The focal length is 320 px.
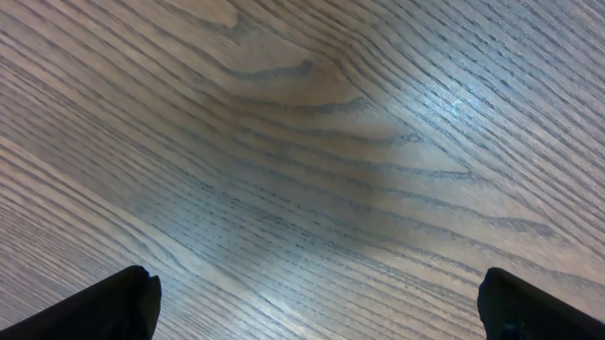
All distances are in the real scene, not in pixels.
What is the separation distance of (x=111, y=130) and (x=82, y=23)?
51mm

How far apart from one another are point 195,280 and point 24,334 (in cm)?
12.9

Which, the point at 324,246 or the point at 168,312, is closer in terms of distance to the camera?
the point at 324,246

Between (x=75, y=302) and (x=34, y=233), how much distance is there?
0.156 metres

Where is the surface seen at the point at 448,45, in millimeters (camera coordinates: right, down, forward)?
(65, -55, 141)

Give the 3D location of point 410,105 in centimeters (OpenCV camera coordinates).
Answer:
(5.0, -3.0, 15.0)

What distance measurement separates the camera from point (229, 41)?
0.149 m

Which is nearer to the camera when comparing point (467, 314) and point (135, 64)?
point (135, 64)

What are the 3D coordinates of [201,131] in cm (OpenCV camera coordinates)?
(-5.0, -1.9, 16.2)

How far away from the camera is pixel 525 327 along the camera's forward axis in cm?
7.0

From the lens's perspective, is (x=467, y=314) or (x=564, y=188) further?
(x=467, y=314)

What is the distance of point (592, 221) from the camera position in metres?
0.156

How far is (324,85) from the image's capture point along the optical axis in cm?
15.1

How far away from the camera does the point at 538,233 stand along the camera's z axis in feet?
0.527

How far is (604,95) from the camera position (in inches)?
5.54

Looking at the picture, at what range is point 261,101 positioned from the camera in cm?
15.6

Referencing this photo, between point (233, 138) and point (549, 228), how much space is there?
0.166 metres

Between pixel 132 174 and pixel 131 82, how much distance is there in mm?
48

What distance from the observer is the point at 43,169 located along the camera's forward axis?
0.579 ft

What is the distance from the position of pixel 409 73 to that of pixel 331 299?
0.418 ft

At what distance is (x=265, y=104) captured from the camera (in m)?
0.156
